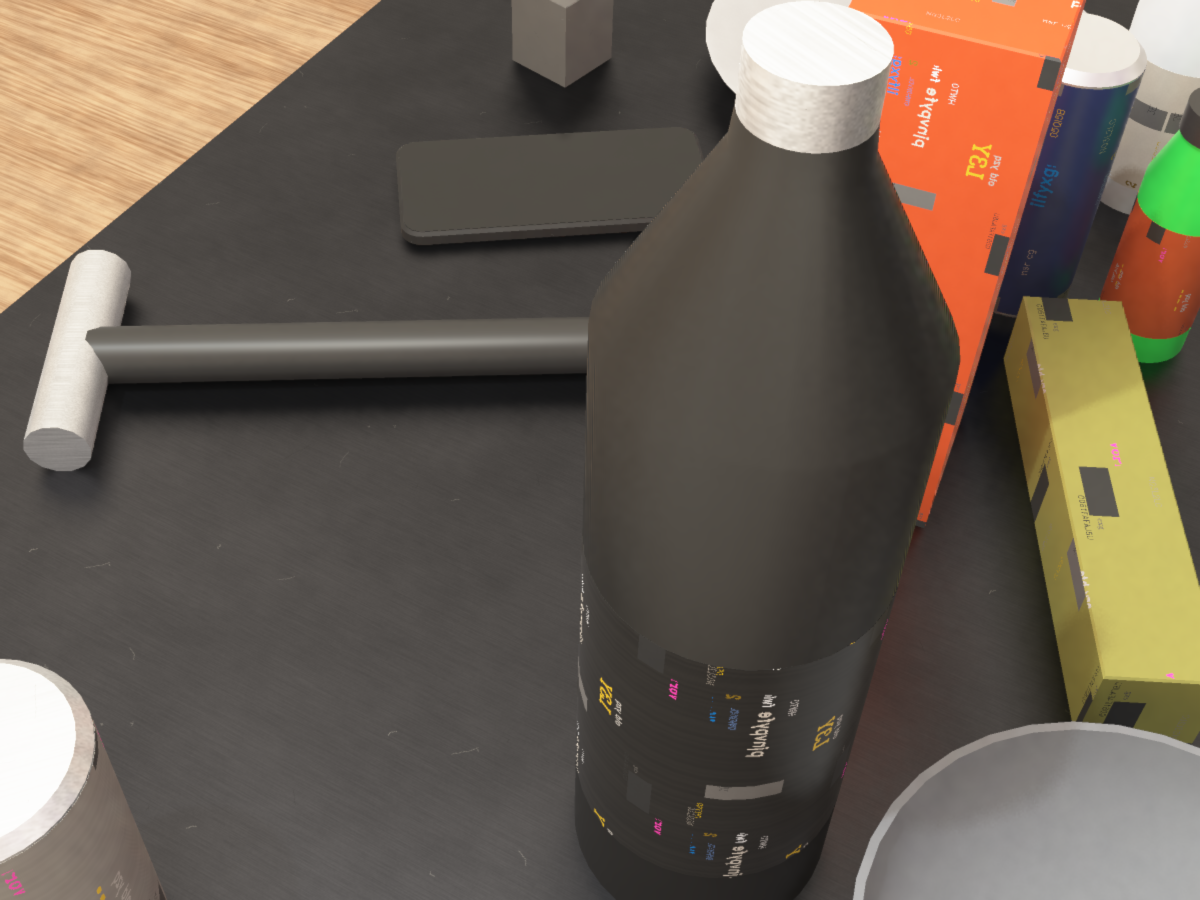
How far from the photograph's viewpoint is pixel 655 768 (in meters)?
0.433

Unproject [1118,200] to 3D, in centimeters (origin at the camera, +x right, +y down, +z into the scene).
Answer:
(26.1, -12.6, 76.0)

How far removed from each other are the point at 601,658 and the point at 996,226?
8.08 inches

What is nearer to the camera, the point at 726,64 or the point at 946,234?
the point at 946,234

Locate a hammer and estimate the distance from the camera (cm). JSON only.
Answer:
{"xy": [256, 354], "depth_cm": 64.8}

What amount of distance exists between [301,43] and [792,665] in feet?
7.396

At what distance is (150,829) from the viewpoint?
520 millimetres

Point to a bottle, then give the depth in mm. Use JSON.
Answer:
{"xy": [752, 477], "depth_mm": 331}

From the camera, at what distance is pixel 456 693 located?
0.561 metres

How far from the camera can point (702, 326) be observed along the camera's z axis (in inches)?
12.74

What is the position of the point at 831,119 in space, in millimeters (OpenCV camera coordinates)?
(45, -65, 295)

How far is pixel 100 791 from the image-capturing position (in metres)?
0.413

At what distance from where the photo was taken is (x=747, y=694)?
0.394 m

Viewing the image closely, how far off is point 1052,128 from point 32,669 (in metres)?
0.447

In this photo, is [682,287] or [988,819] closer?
[682,287]

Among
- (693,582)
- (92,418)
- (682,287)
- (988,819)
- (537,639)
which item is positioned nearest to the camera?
(682,287)

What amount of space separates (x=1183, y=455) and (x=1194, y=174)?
12.0 centimetres

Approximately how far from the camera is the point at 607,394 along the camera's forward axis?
34.6cm

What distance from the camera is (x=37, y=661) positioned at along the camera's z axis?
0.565 metres
